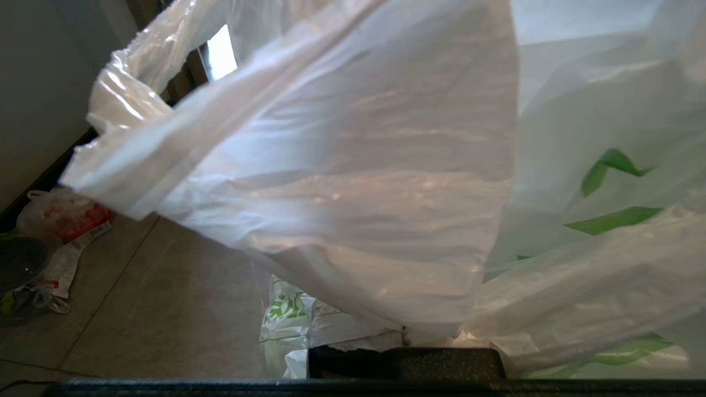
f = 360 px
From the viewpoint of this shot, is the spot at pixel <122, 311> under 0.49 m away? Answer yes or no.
No.
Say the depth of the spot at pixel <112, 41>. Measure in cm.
Around 103.5 cm.
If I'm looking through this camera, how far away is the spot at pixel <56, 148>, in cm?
Around 102.9 cm.
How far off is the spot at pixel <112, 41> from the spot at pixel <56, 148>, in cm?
Around 35.3 cm.
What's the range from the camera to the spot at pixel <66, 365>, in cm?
Around 70.0 cm.
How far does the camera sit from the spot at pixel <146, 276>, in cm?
Around 83.2 cm.
